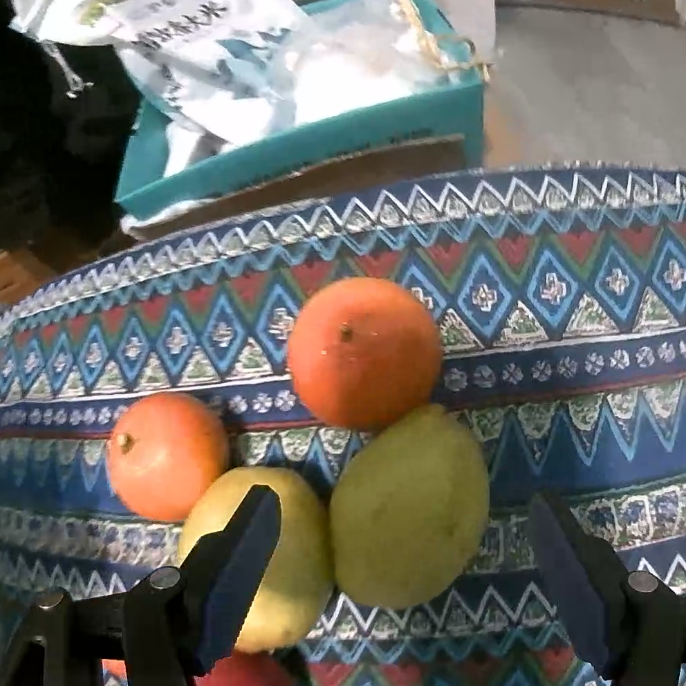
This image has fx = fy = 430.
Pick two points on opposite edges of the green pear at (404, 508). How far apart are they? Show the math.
Real size ≈ 5.8 cm
Edges: (351, 461), (467, 564)
Apparent size = √((467 - 351)² + (564 - 461)²) = 155 px
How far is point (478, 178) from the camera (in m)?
0.21
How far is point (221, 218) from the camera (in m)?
0.36
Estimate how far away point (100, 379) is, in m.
0.23
